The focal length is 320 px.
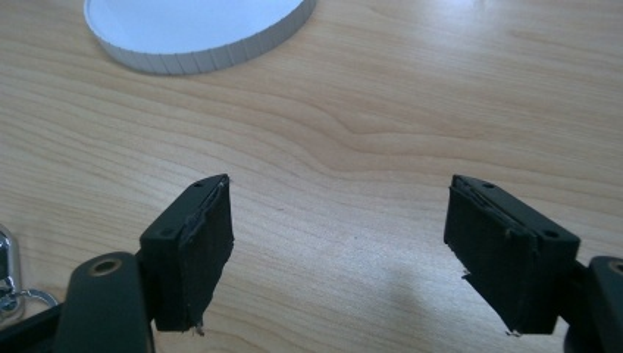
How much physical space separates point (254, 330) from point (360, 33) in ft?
0.609

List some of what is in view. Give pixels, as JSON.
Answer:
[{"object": "key ring", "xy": [5, 283]}]

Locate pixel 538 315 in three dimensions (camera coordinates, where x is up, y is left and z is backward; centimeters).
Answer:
(-3.0, -4.9, -6.8)

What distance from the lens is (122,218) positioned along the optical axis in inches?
6.04

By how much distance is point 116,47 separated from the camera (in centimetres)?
20.1

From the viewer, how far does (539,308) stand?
0.068m

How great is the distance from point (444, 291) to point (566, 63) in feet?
0.520

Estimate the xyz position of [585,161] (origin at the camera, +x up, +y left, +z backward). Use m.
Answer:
(0.007, -0.133, -0.153)

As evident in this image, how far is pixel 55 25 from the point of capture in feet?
0.784

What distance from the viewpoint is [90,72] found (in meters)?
0.209

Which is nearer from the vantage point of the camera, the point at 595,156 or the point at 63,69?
the point at 595,156

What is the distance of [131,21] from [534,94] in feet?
0.832

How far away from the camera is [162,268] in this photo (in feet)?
0.212

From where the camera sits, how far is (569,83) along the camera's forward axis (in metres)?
0.178

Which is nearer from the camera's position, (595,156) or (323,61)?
(595,156)

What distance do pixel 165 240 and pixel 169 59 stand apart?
0.165 meters

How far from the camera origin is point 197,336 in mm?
125

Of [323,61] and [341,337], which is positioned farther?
[323,61]
